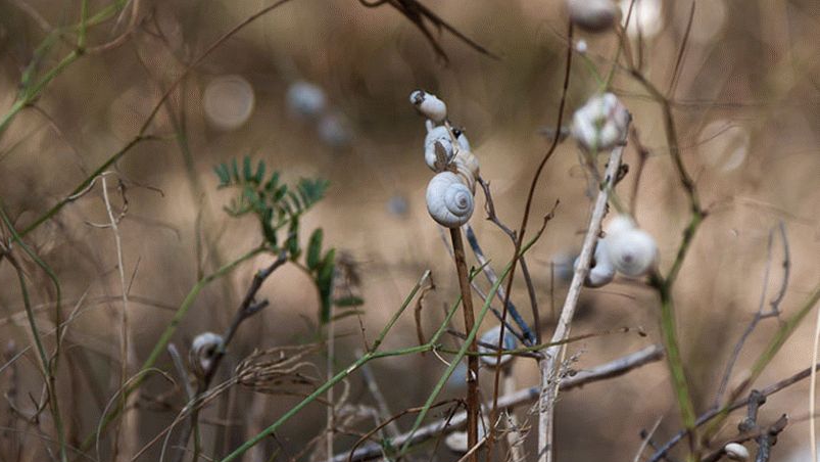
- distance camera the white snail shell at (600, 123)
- 36.4cm
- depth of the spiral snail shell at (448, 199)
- 37.5cm
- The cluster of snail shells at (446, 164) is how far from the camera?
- 38.7cm
